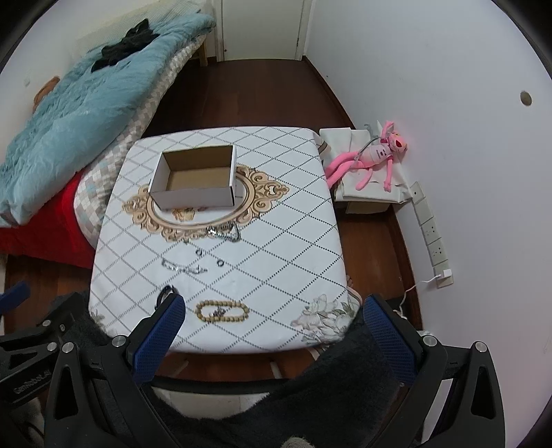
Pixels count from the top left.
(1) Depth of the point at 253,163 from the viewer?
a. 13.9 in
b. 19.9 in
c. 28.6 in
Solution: b
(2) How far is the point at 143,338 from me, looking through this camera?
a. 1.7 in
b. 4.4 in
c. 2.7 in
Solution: c
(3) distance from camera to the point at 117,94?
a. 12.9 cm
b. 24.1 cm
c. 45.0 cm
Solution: c
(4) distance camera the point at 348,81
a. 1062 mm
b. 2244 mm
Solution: a
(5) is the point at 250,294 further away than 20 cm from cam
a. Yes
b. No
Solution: a
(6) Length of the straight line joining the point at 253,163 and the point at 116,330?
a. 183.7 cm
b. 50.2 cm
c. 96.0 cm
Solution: b
